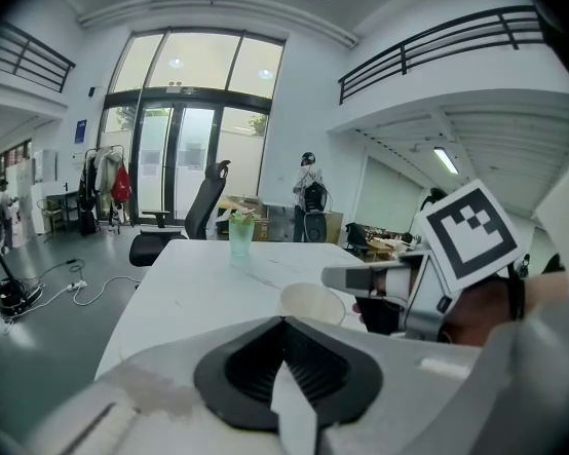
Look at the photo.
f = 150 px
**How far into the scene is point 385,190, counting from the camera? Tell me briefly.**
Point 385,190 lies at roughly 3.7 m from the camera.

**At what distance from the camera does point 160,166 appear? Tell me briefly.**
Judging by eye, point 160,166 is 2.3 m from the camera.

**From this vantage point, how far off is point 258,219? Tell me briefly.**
Point 258,219 appears at a camera distance of 2.4 m.

